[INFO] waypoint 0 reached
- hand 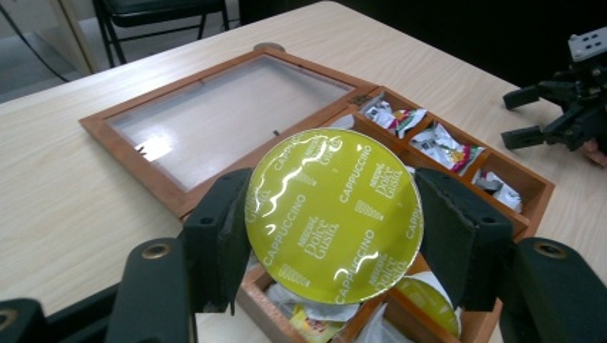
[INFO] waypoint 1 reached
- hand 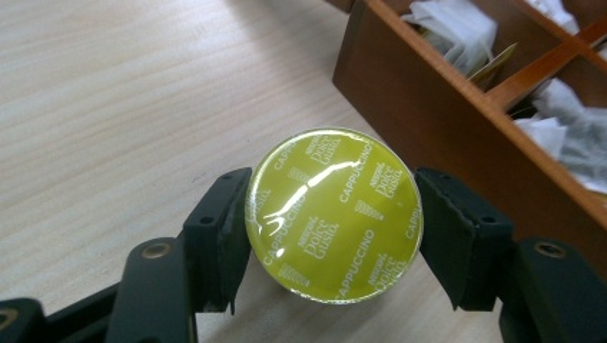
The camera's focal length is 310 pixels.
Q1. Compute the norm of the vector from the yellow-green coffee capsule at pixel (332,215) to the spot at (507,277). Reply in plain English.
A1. Estimated: 0.041 m.

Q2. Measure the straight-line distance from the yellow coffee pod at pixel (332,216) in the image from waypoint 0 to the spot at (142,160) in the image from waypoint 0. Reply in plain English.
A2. Roughly 0.233 m in a straight line.

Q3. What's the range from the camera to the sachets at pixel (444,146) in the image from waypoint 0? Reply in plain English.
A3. 0.311 m.

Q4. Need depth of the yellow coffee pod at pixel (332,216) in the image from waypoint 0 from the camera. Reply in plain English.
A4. Maybe 0.087 m.

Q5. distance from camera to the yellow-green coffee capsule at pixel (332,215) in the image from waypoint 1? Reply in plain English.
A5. Somewhere near 0.083 m.

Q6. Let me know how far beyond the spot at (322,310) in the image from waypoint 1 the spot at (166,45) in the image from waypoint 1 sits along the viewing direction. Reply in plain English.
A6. Roughly 0.047 m farther from the camera.

